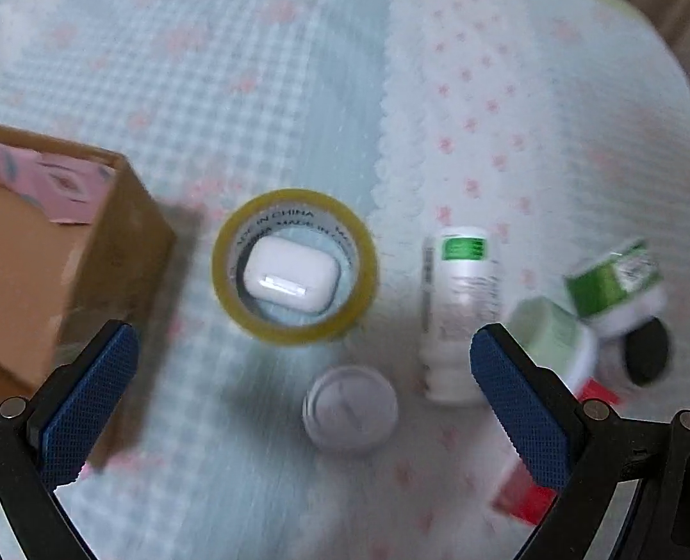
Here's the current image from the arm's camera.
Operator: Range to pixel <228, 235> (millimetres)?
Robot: I'd say 235 mm.
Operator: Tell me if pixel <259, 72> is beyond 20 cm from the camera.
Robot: Yes
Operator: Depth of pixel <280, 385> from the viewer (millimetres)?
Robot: The camera is 236 mm from pixel <280, 385>.
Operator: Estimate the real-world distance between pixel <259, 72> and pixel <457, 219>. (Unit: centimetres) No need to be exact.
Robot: Looks like 21 cm.
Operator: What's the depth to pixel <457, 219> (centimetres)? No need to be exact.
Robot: Depth: 28 cm.
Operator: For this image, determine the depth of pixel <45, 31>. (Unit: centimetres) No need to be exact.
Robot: It's 30 cm away.
